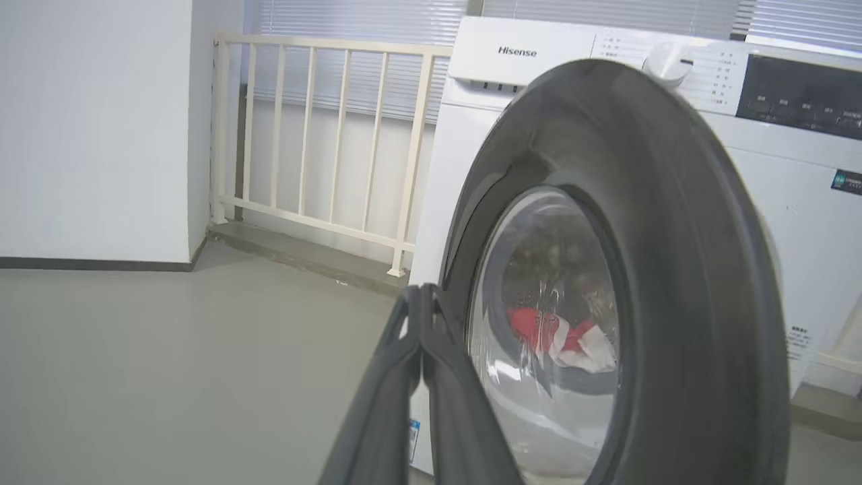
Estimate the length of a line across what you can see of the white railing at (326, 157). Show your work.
Actual size ≈ 71.5 cm
Edges: (322, 229), (334, 39)
Size in the image = √((334 - 322)² + (229 - 39)²) = 190 px
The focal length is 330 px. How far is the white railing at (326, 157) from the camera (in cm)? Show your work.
Distance from the camera = focal length × actual size / size in the image = 330 × 71.5 / 190 = 124.2 cm
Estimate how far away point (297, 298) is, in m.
1.241
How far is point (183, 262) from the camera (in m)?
1.283
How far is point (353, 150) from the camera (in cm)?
126.7
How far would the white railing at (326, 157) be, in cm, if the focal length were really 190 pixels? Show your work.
Distance from the camera = focal length × actual size / size in the image = 190 × 71.5 / 190 = 71.5 cm
